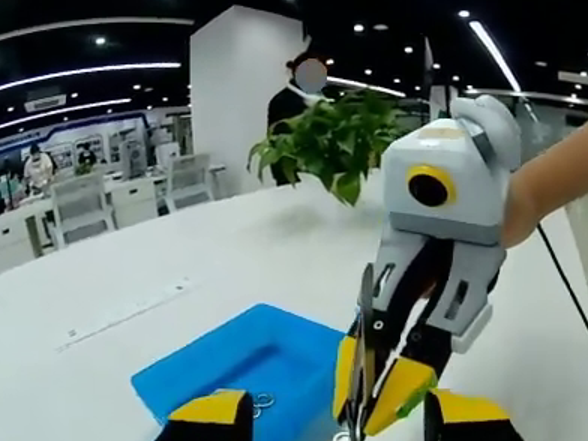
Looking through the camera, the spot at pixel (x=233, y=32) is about 119 inches away.
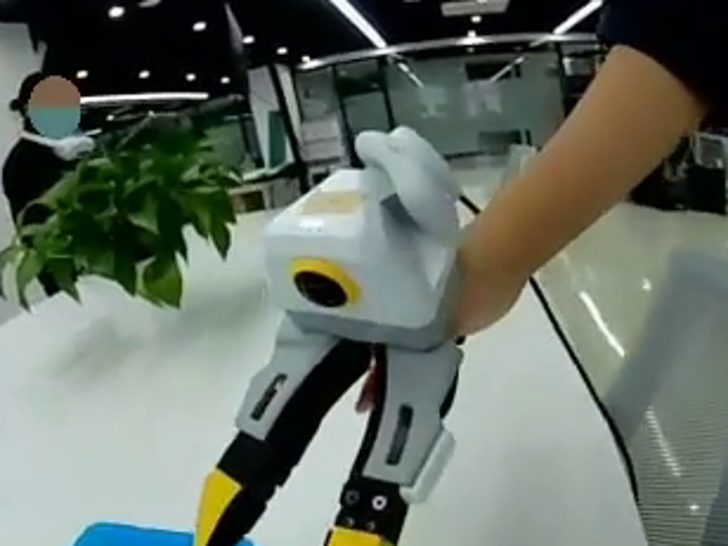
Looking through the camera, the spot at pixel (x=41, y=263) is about 24 inches away.
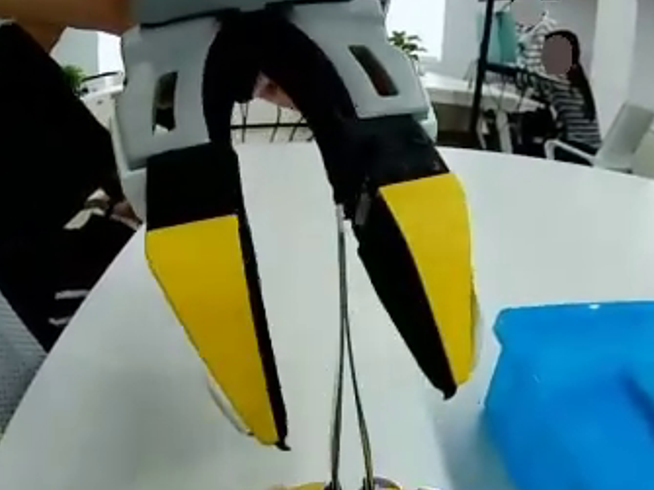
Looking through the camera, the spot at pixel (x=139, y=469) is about 6 inches away.
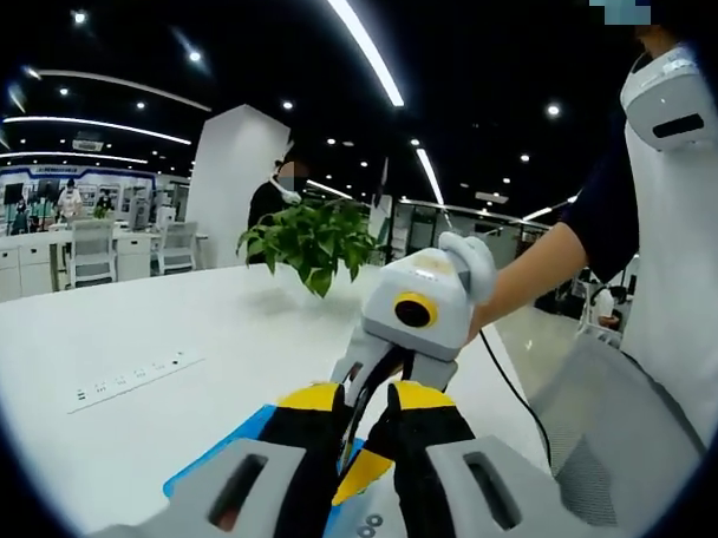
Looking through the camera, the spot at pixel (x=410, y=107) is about 114 inches away.
